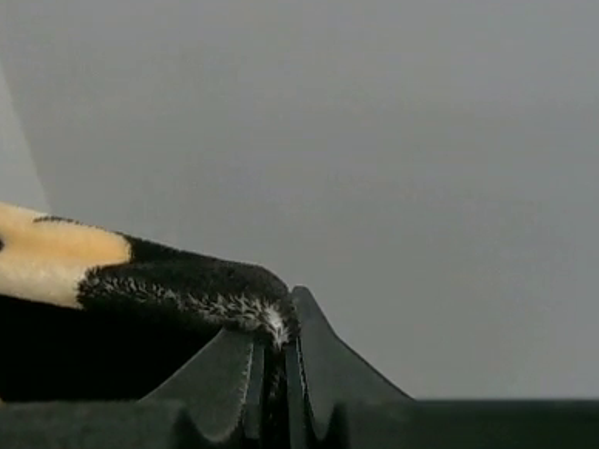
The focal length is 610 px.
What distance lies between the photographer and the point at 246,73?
620 mm

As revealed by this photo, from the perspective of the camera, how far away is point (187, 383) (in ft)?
0.286

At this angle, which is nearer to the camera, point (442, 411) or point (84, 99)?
point (442, 411)

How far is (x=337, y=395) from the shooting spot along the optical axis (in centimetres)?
8.2

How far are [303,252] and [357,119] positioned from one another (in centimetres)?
17.0

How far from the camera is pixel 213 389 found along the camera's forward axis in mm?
84

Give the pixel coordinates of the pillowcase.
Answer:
[17, 255]

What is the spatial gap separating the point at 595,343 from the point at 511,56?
0.831 feet

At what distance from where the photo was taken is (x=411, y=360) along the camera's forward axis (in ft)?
2.103

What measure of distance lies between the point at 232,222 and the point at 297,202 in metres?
0.102

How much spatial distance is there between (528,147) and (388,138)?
125 millimetres

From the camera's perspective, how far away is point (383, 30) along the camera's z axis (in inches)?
20.49

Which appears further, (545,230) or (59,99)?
(59,99)

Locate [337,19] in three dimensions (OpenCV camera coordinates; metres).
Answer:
(0.034, -0.184, 0.539)

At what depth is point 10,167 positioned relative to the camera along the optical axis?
897 mm

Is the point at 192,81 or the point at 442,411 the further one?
the point at 192,81

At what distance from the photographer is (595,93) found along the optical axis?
453 millimetres

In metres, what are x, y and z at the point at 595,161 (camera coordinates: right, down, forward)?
(0.229, -0.049, 0.472)
